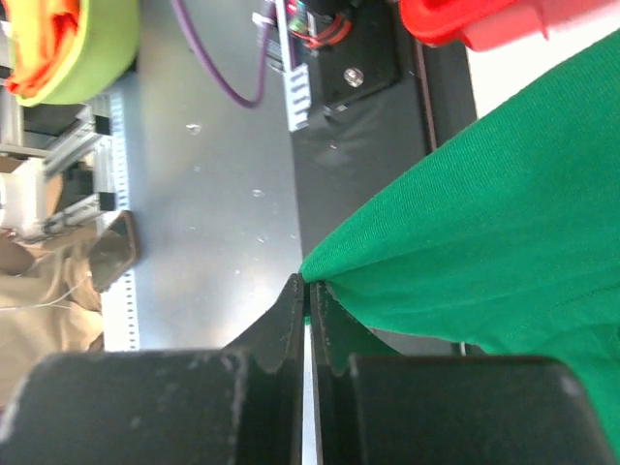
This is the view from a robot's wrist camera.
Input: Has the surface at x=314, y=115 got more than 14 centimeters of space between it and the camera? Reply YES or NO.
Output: YES
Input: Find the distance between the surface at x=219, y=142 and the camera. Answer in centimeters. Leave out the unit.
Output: 42.9
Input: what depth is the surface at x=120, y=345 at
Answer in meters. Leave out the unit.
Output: 0.586
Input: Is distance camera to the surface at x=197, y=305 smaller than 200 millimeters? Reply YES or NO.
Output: NO
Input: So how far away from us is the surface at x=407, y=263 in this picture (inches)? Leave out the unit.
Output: 5.8
